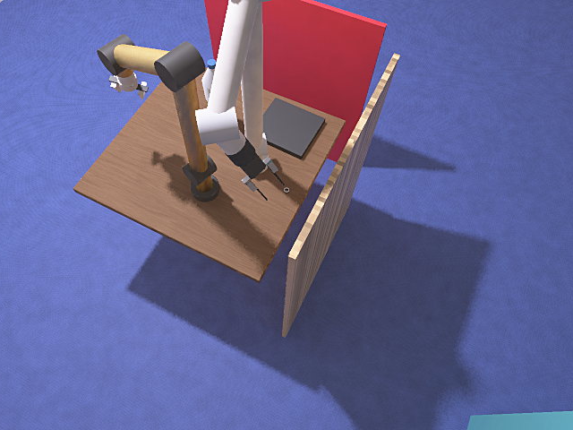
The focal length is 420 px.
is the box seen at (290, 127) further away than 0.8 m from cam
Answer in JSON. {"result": true}
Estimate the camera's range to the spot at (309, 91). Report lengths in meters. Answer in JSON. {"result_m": 1.99}
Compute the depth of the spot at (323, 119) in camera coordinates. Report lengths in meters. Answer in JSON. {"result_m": 1.64}
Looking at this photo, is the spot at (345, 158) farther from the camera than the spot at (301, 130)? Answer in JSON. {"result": false}
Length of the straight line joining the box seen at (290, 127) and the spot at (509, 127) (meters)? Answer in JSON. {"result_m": 1.57}
